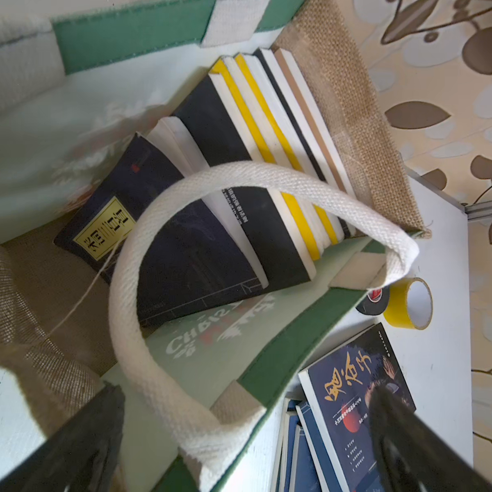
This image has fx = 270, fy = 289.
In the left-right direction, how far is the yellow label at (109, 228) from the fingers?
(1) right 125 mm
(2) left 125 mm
2
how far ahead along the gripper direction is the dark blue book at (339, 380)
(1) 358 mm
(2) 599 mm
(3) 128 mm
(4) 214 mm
4
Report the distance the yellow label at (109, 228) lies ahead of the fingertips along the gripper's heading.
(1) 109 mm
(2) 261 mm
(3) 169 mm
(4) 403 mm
3
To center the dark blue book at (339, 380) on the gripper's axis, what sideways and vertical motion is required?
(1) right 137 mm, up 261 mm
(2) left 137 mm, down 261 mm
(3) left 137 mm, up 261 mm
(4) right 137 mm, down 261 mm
4
